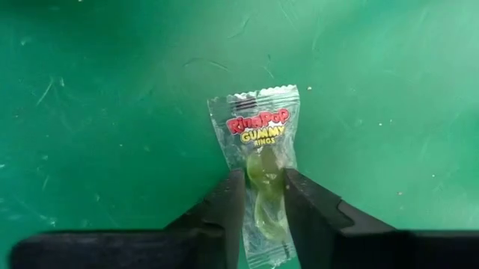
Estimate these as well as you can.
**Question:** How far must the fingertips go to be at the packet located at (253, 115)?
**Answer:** approx 1.2 in

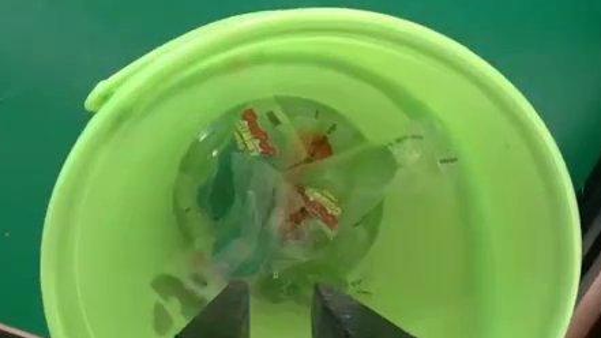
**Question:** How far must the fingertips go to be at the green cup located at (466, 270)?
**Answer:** approx 3.5 in

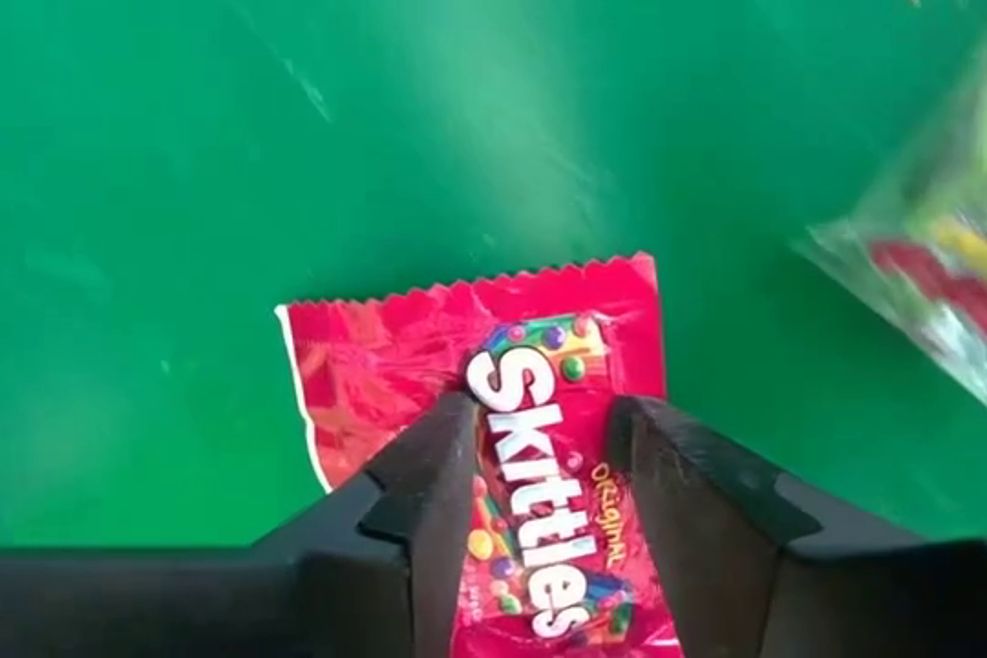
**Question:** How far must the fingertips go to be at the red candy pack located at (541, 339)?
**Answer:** approx 0.7 in

